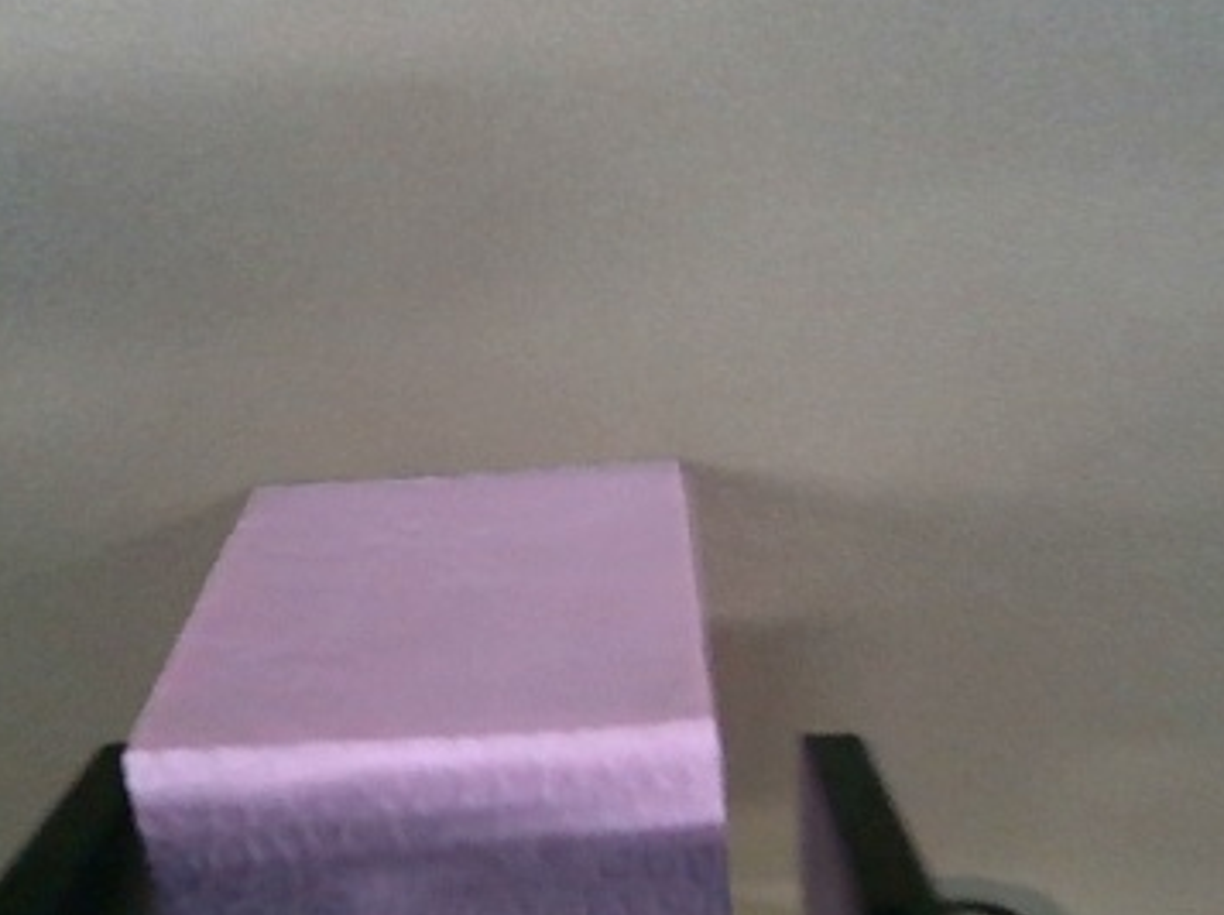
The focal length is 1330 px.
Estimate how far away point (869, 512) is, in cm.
18.1
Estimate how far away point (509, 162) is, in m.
0.17
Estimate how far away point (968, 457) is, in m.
0.18
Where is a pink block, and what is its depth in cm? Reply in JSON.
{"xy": [423, 776], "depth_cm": 11.5}
